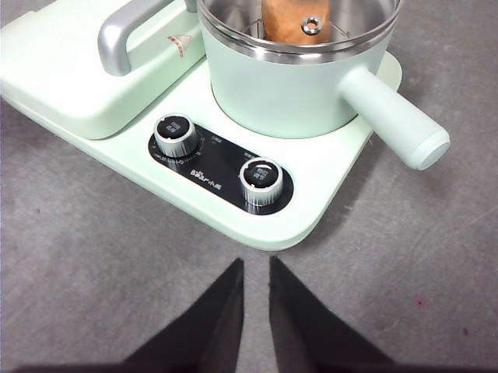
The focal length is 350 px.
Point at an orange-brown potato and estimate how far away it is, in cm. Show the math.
Location: (284, 15)
Edge pixels: (263, 22), (328, 22)
Size in pixels = 328 - 263 = 65 px
Physical size ~ 5.5 cm
Distance from the camera = focal length * physical size / size in pixels = 350 * 5.5 / 65 = 29.6 cm
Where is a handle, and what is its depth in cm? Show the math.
Location: (415, 137)
Edge pixels: (344, 79), (438, 158)
Size in pixels = sqrt((438 - 344)**2 + (158 - 79)**2) = 123 px
Physical size ~ 8.6 cm
Distance from the camera = focal length * physical size / size in pixels = 350 * 8.6 / 123 = 24.5 cm
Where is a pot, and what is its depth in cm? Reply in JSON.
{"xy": [282, 89], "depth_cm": 26.3}
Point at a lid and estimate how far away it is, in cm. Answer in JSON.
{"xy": [56, 79], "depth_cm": 30.3}
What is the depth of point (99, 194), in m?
0.34
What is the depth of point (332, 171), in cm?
29.0
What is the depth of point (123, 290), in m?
0.29
